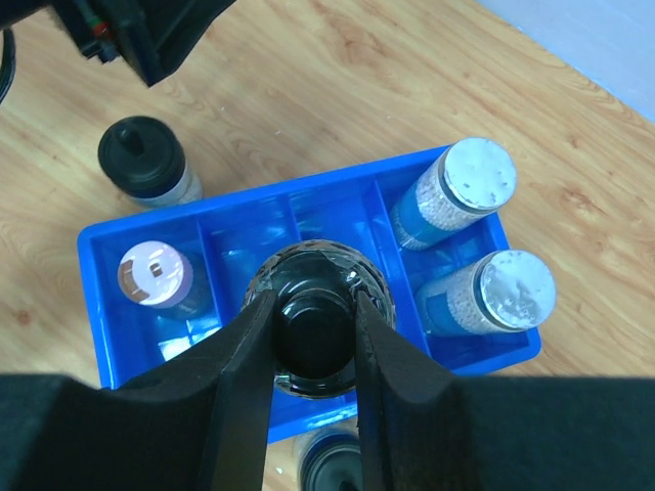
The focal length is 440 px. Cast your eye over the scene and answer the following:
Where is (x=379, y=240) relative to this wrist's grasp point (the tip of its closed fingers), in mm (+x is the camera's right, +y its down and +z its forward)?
(57, -23, 295)

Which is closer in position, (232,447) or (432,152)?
(232,447)

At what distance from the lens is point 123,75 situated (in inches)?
18.39

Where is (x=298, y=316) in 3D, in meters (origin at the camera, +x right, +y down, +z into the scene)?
(-0.008, 0.020, 0.125)

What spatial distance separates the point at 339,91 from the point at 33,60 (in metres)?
0.32

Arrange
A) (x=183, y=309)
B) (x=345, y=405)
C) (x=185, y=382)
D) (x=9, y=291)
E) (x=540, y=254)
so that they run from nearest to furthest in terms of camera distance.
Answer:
(x=185, y=382)
(x=345, y=405)
(x=183, y=309)
(x=9, y=291)
(x=540, y=254)

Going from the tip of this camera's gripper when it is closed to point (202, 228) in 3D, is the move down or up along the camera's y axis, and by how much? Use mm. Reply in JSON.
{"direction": "up", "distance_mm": 33}

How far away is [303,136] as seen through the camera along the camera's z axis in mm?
477

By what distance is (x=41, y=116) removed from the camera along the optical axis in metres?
0.45

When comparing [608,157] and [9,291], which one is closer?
[9,291]

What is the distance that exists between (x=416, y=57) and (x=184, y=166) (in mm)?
309

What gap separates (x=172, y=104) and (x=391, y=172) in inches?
9.77

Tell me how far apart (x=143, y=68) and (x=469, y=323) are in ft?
0.91

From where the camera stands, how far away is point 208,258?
384mm

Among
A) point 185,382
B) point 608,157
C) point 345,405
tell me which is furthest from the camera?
point 608,157

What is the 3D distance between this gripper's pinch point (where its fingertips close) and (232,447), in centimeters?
7.4

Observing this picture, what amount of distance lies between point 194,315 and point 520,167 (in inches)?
15.24

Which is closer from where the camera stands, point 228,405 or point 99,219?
point 228,405

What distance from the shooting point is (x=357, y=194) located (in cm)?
43.7

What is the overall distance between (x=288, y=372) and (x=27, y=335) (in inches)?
15.13

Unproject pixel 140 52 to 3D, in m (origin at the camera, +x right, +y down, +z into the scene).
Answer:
(-0.091, -0.094, 0.214)

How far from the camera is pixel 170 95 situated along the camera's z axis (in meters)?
0.47

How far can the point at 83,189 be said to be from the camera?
0.44 metres

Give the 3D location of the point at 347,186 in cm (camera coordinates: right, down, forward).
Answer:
(1.8, -5.4, 40.1)

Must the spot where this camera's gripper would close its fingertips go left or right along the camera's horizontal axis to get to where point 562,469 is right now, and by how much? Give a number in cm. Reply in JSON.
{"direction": "right", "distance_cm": 2.0}

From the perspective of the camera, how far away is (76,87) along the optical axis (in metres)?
0.46

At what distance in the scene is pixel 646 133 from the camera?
527mm
